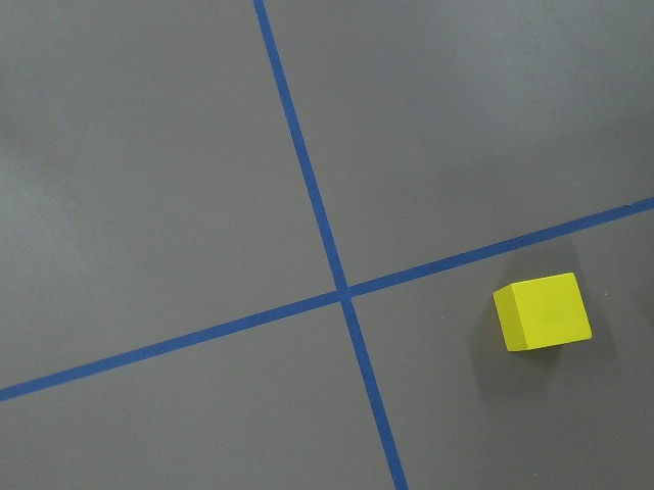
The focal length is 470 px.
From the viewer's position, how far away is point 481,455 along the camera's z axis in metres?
0.384

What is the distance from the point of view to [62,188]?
44.7cm

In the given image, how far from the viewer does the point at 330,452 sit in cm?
38.8

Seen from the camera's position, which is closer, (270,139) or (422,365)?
(422,365)

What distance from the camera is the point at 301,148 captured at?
44.7cm

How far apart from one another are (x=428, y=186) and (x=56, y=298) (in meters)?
0.350

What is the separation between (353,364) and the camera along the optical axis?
402mm

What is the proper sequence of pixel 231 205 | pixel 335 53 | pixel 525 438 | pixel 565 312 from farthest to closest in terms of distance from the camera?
1. pixel 335 53
2. pixel 231 205
3. pixel 525 438
4. pixel 565 312

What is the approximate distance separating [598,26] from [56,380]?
0.605 meters

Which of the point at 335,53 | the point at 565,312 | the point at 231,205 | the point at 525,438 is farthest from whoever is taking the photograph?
the point at 335,53

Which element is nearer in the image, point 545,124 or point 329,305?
point 329,305

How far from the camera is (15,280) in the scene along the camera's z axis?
0.429 m

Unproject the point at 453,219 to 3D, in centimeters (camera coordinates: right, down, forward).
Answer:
(11.4, -2.4, 42.7)

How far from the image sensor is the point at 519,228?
42.3cm

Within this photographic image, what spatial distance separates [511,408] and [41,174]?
1.555 feet

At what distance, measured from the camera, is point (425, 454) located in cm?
38.5

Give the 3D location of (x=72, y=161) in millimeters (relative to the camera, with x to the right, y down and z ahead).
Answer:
(-244, -82, 453)

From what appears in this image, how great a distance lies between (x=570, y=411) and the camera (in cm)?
38.8

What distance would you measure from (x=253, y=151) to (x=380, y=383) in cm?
24.0

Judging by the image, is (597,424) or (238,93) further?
(238,93)

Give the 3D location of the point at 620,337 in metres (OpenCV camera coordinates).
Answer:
(0.248, 0.076, 0.400)

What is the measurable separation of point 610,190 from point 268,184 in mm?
311

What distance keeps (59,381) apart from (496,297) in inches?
14.99
